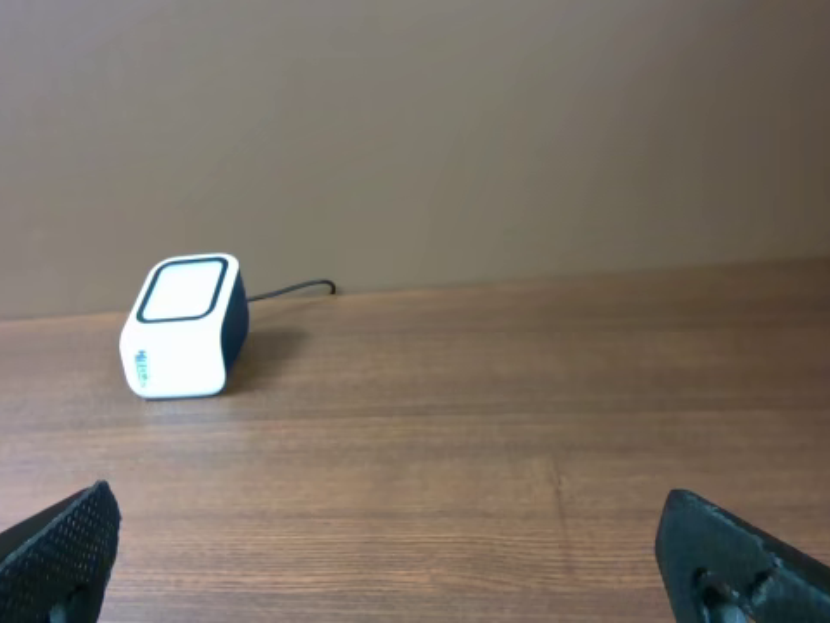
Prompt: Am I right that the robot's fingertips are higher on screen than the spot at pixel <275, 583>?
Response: yes

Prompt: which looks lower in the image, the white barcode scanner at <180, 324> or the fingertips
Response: the fingertips

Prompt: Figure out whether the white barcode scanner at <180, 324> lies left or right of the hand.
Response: left

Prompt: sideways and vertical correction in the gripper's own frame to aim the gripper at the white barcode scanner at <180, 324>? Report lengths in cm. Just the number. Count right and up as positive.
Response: -17.6, -13.6

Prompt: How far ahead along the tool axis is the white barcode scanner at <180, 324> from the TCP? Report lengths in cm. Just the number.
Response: 35.0

